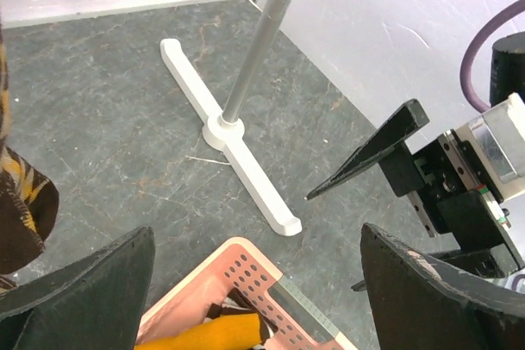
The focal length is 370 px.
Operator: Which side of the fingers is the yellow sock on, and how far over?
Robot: Left by 32 mm
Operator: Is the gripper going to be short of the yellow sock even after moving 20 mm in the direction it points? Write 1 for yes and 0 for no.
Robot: 1
